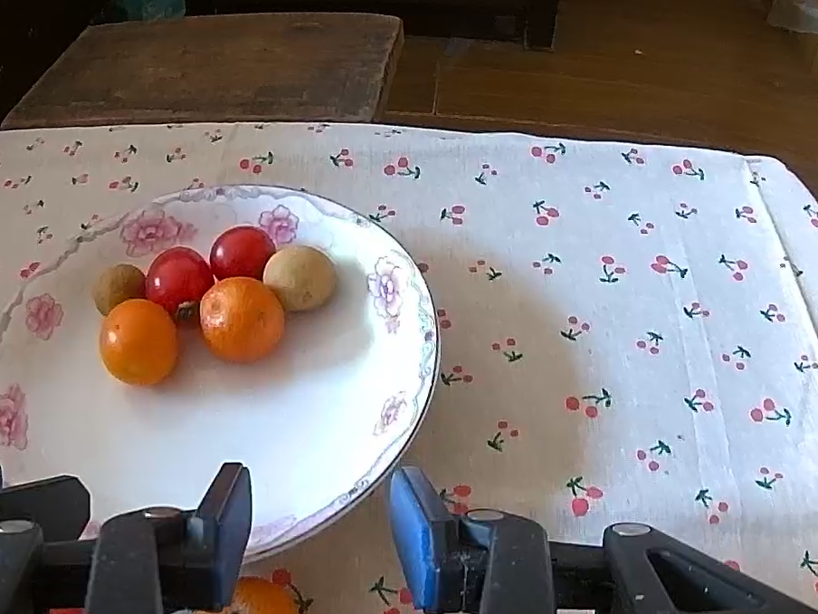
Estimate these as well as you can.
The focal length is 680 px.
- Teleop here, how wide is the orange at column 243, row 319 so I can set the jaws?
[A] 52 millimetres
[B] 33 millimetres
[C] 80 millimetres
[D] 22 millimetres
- [B] 33 millimetres
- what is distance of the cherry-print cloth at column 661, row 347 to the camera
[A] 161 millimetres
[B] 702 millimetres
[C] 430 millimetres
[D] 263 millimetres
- [D] 263 millimetres
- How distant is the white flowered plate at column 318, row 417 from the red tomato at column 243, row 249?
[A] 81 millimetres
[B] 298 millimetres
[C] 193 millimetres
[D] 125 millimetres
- [A] 81 millimetres
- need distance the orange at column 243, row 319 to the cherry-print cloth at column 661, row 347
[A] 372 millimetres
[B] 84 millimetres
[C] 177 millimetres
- [C] 177 millimetres
